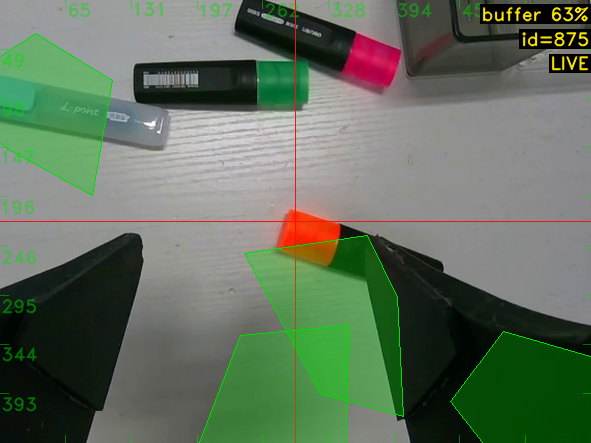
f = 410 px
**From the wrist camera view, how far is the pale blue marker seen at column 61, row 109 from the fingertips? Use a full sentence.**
Right now, the pale blue marker seen at column 61, row 109 is 154 millimetres from the gripper tips.

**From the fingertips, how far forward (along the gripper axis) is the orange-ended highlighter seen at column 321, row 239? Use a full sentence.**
The forward offset of the orange-ended highlighter seen at column 321, row 239 from the gripper's fingertips along the gripper's pointing direction is 53 millimetres.

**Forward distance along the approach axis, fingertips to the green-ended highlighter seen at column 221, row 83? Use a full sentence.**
In the gripper's forward direction, the gap from the tips to the green-ended highlighter seen at column 221, row 83 measures 124 millimetres.

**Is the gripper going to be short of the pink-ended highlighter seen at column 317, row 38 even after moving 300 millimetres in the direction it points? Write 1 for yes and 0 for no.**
0

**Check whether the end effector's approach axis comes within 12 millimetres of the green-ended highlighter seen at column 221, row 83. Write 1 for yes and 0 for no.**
0

